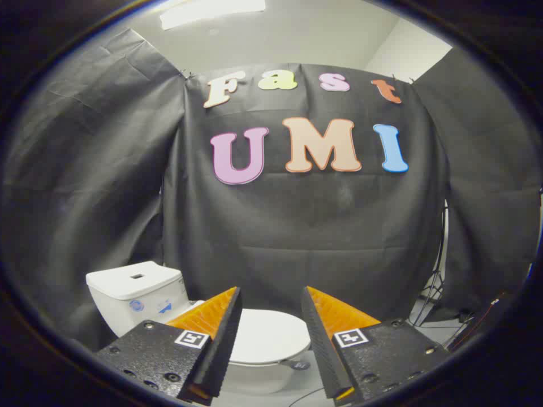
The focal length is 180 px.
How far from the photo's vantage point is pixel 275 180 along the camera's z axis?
82.6 centimetres

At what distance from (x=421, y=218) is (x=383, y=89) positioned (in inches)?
41.58

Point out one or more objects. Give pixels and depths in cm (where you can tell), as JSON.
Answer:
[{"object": "tank", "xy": [137, 289]}, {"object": "stand", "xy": [434, 283]}, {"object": "bowl", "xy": [255, 378]}, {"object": "cloth wall", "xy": [306, 238], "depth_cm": 74.9}, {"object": "toilet lid", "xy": [267, 336]}]

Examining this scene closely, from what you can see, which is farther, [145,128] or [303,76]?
[303,76]

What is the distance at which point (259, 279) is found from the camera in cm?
75.6

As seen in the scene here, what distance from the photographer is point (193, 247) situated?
833mm

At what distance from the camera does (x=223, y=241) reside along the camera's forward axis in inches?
32.20

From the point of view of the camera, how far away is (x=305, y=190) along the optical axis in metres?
0.792

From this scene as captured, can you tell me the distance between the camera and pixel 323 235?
0.739 m

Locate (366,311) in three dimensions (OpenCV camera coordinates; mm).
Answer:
(459, 605, 646)

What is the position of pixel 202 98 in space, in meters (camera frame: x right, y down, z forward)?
(-0.506, -0.878, 1.035)

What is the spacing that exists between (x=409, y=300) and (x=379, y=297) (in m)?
0.231

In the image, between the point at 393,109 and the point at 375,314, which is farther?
the point at 393,109

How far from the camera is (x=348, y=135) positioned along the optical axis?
2.639 feet

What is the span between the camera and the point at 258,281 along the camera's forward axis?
75.5cm

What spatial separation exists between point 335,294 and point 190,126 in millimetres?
1319

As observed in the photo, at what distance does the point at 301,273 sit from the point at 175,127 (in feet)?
3.778
